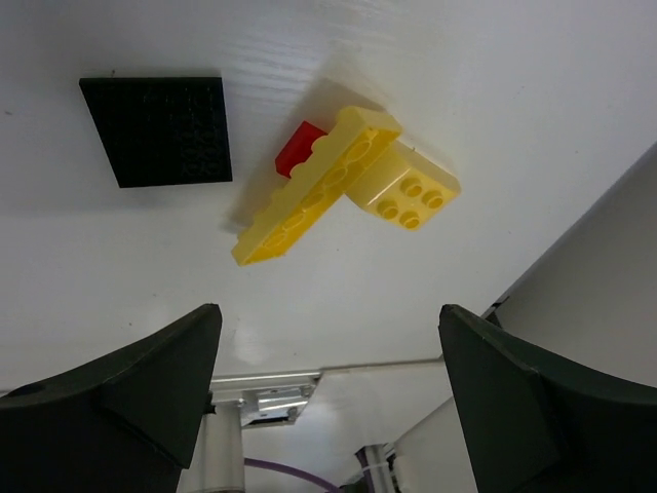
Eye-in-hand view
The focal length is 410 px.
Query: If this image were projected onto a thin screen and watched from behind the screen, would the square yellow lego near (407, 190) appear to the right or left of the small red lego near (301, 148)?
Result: left
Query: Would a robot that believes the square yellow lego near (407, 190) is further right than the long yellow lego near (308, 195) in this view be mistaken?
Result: no
